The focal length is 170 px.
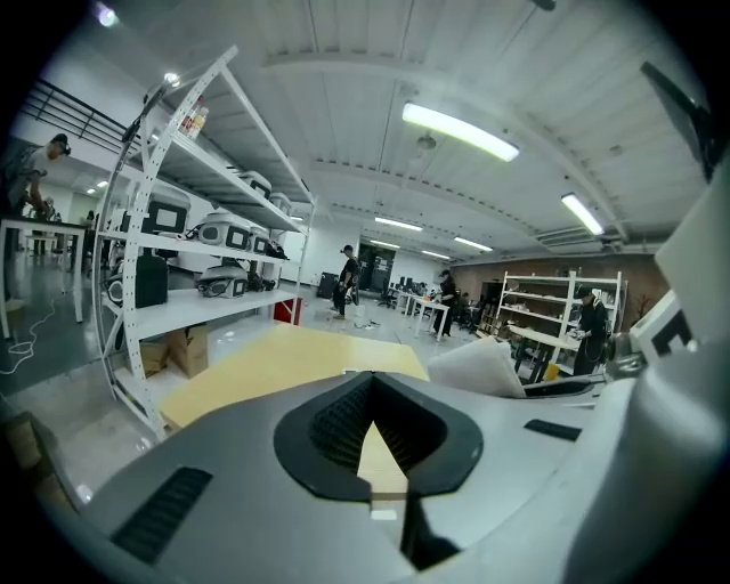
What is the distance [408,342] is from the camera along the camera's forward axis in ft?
9.594

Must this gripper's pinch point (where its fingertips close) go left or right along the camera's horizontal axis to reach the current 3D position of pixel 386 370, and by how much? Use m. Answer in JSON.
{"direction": "right", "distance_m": 0.044}

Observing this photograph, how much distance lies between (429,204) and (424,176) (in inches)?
40.24

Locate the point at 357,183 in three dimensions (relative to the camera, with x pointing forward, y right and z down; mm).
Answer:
(3121, -240, -2127)

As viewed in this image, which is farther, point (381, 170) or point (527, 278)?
point (527, 278)

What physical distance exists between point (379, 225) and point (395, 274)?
4.997 ft

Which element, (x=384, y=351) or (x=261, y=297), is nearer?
(x=384, y=351)

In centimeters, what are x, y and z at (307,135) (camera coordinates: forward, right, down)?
(188.0, -88.3, -219.3)

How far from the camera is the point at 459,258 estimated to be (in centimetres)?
488.9

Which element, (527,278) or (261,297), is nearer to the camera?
(261,297)

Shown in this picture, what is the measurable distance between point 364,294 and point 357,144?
3906mm

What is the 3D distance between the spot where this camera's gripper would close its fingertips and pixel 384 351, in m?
0.570

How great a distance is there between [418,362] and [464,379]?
0.504m

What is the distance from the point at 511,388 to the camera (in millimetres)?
110

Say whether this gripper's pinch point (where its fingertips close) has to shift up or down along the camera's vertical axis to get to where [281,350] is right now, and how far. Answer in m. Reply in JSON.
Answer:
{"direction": "down", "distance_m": 0.144}

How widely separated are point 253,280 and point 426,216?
3.932 metres

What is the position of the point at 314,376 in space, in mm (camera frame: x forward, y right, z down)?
(411, -145, 230)

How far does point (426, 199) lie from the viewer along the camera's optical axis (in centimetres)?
320.0

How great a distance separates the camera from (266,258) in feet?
4.234

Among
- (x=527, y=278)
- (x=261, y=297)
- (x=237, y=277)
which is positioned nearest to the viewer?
(x=237, y=277)

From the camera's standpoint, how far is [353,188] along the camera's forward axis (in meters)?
3.384

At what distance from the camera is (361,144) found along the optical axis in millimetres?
2001

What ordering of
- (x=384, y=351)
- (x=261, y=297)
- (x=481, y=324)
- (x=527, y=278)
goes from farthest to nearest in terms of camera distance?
(x=481, y=324) → (x=527, y=278) → (x=261, y=297) → (x=384, y=351)

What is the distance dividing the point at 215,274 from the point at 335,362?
4.243ft

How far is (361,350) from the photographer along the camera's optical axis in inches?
24.52

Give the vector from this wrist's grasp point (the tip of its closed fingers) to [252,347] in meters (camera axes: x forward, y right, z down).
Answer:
(0.357, -0.377, 0.131)

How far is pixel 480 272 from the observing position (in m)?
4.902
